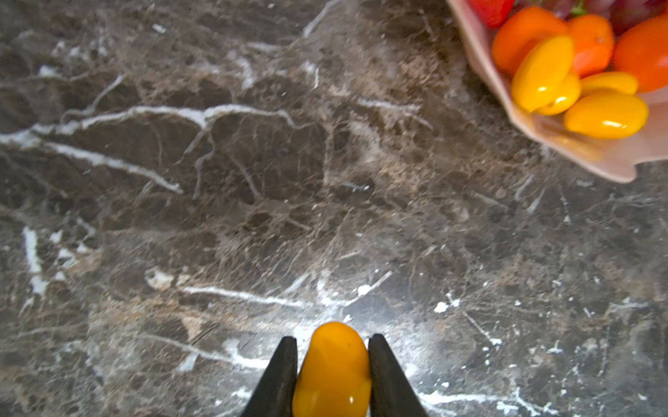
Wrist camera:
Q1. distance camera the yellow fruit @ 332,379
A rough figure will do.
A1. Depth: 8 cm.

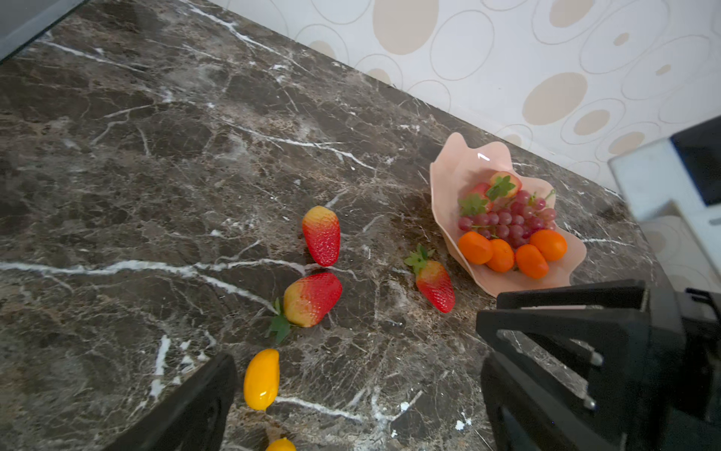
Q2. distance camera the spot at 216,351
A rough figure will do.
A2. Depth: 21 cm.

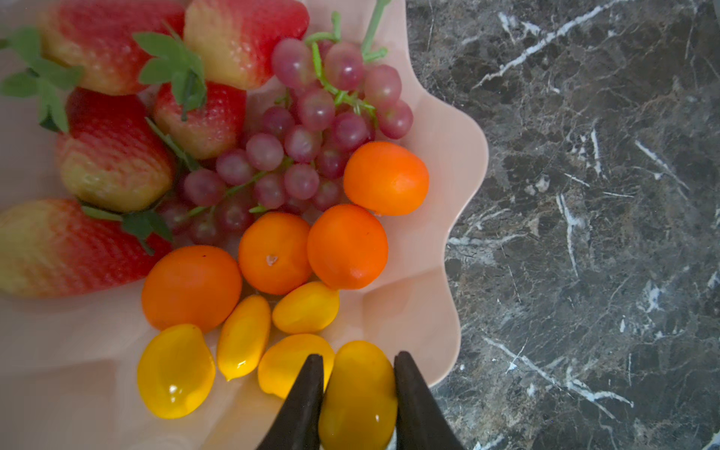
Q3. distance camera the spot at 81,381
A rough figure will do.
A3. Depth: 11 cm.

